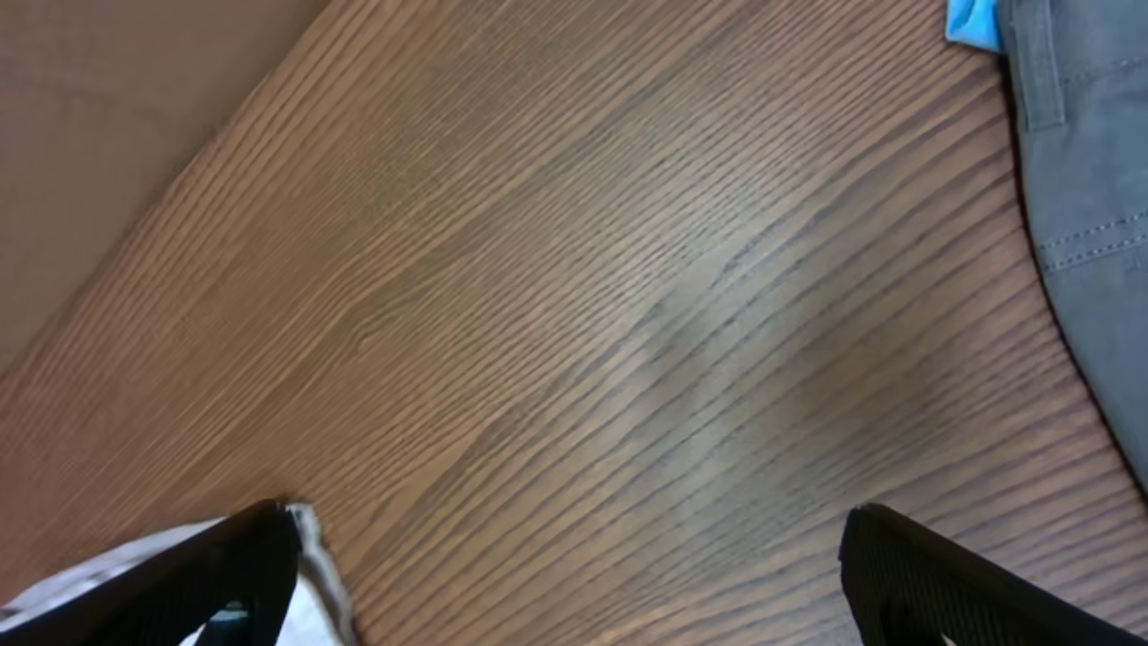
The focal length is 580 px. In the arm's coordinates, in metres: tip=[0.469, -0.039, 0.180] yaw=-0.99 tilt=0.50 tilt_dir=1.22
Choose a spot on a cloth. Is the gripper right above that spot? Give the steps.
Cloth: pixel (1073, 38)
Going straight down, the gripper lands at: (695, 383)
Gap right in the picture ≈ 0.135 m
Gap up in the picture ≈ 0.134 m
Picture right, in the arm's axes = (cos(yaw), sin(yaw)) = (cos(-0.99), sin(-0.99)) = (0.549, -0.836)
Picture up, in the arm's axes = (-sin(yaw), cos(yaw)) = (0.836, 0.549)
Move = gap right × picture right + gap up × picture up = 0.135 × (0.549, -0.836) + 0.134 × (0.836, 0.549) = (0.186, -0.039) m
Goal = tip + move = (0.469, -0.039) + (0.186, -0.039) = (0.655, -0.078) m
Distance to move = √(0.186² + (-0.039)²) = 0.190 m
Lined up (within 0.02 m)? 0.190 ≥ 0.02, so no
